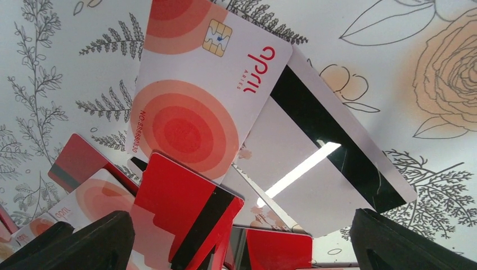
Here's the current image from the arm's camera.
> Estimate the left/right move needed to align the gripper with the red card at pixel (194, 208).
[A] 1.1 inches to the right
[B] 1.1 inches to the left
B
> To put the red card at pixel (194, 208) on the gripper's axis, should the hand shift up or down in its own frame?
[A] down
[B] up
A
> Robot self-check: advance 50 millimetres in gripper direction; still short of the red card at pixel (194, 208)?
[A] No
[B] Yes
A
